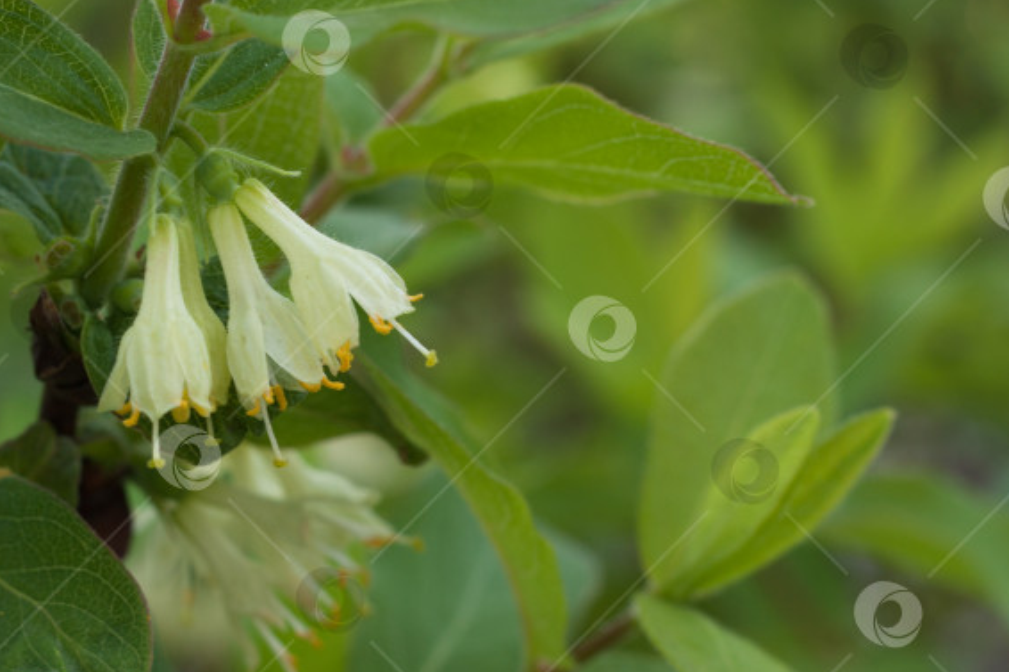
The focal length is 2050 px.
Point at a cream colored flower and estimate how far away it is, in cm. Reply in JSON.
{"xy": [164, 343], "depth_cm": 13.6}
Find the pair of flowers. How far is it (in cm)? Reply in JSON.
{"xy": [257, 319], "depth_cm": 13.9}
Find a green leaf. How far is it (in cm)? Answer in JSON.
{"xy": [571, 152], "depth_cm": 15.5}
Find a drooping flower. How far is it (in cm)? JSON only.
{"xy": [259, 544], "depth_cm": 16.7}
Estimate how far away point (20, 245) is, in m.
0.150
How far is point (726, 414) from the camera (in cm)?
18.4
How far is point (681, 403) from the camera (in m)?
0.184
